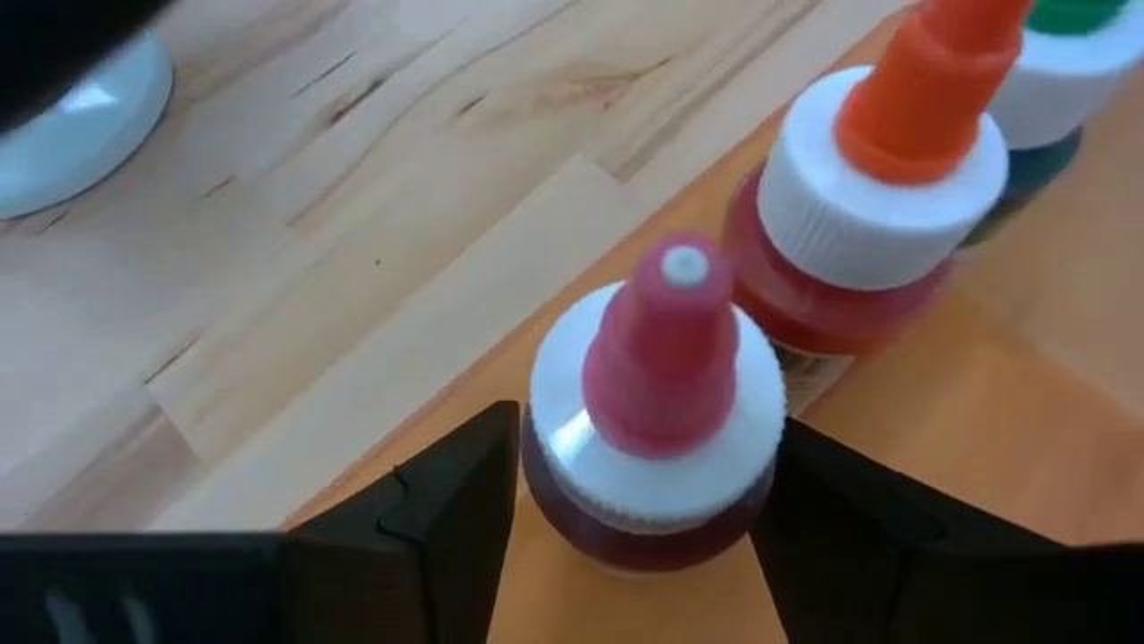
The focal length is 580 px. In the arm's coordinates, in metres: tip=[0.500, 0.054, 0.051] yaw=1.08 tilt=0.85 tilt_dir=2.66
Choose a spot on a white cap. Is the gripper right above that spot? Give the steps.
White cap: pixel (581, 457)
Going straight down, the gripper lands at: (629, 428)
Offset right in the picture ~ -0.009 m
Offset up in the picture ~ -0.015 m
Picture right, in the arm's axes = (cos(yaw), sin(yaw)) = (cos(1.08), sin(1.08)) = (0.471, 0.882)
Picture up, in the arm's axes = (-sin(yaw), cos(yaw)) = (-0.882, 0.471)
Move = offset right * picture right + offset up * picture up = -0.009 * (0.471, 0.882) + (-0.015) * (-0.882, 0.471) = (0.009, -0.015) m
Target = tip + move = (0.500, 0.054) + (0.009, -0.015) = (0.509, 0.039) m
Length of the move = sqrt(0.009**2 + (-0.015)**2) = 0.017 m
Lined up (within 0.02 m)? 0.017 < 0.02, so yes
